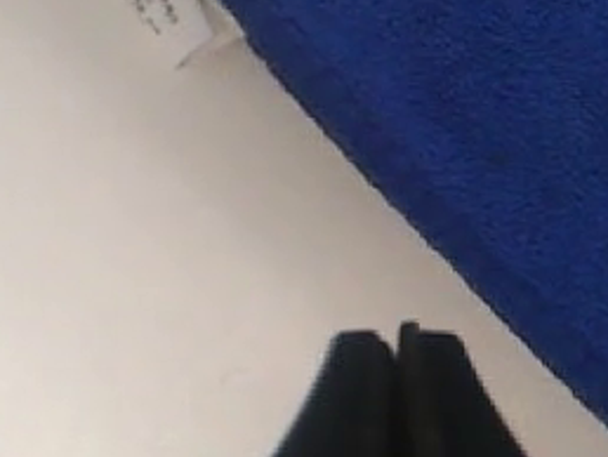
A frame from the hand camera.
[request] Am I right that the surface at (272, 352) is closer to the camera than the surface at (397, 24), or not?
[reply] No
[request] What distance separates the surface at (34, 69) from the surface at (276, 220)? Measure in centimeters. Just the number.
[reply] 4.8
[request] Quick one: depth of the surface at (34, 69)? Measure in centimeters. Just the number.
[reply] 19.4
